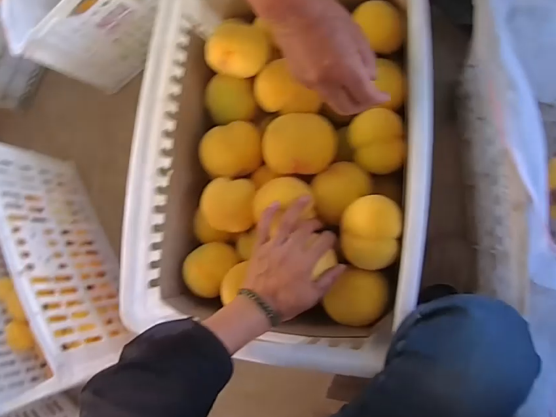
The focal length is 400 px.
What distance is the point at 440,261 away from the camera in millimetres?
634

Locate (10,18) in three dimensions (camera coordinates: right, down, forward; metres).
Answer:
(-0.536, -0.357, 0.600)

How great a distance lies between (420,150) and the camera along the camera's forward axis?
1.259 ft

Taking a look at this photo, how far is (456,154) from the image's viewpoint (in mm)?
647

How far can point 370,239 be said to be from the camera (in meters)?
0.45

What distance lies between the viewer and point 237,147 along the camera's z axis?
1.762ft

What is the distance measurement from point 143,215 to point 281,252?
0.19m

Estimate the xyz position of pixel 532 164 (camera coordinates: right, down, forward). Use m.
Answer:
(0.253, -0.035, 0.341)

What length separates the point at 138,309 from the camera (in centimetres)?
49.2

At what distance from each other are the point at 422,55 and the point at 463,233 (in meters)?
0.36

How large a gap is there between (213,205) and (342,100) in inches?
9.29

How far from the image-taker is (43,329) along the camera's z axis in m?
0.55

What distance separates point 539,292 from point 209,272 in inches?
16.19

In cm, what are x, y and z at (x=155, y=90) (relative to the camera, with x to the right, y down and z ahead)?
(-16.0, -15.0, 48.8)

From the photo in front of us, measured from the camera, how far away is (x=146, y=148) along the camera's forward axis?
489 mm

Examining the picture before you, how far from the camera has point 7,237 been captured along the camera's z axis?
571 mm
